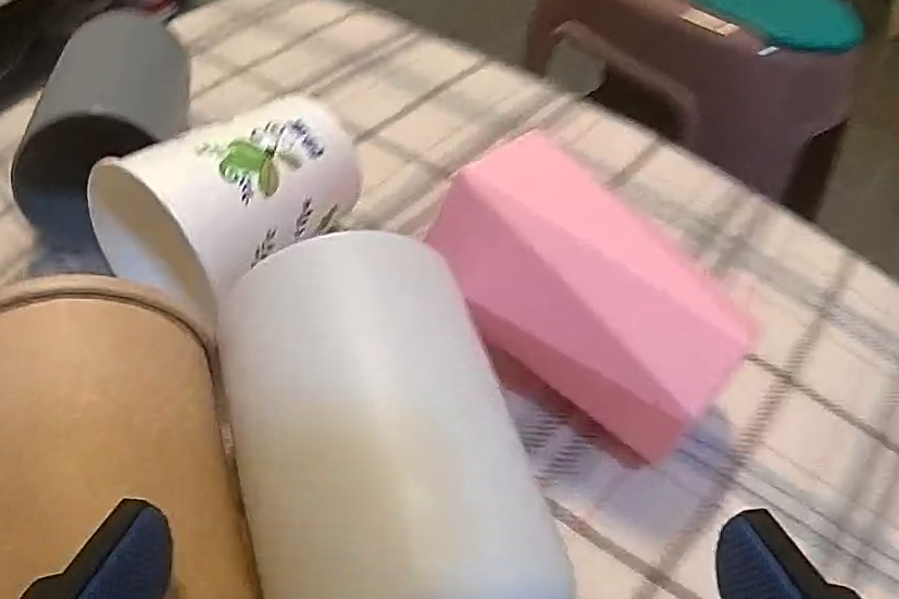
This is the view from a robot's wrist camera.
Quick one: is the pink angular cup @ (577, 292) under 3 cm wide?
nope
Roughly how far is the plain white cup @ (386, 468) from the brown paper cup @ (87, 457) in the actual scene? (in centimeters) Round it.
6 cm or so.
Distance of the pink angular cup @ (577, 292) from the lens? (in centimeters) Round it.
Close to 18 cm.
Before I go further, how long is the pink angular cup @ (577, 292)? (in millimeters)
Estimated 97 mm.
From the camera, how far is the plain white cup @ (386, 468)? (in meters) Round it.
Roughly 0.13 m from the viewpoint.
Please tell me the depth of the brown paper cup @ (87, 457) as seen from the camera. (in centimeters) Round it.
Depth: 12 cm.
